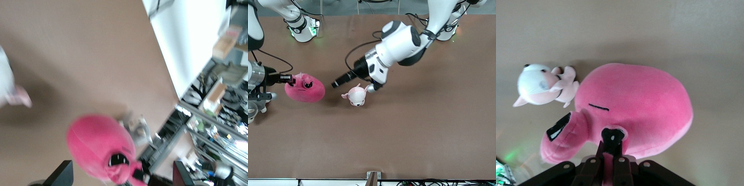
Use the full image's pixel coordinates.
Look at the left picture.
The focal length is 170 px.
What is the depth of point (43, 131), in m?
0.55
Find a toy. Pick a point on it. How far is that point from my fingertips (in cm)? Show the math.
Where the fingertips would meet: at (122, 170), depth: about 16.4 cm
Toy: at (98, 146), depth: about 35.6 cm
Ahead = object depth - fingertip depth = 35.6 - 16.4 = 19.2 cm
Right of the fingertips: about -6.5 cm
Down from the fingertips: about 2.1 cm
Distance = sqrt(ahead^2 + right^2 + down^2) = sqrt(19.2^2 + (-6.5)^2 + 2.1^2) = 20.4 cm
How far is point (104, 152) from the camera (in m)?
0.35
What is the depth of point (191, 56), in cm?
105.0
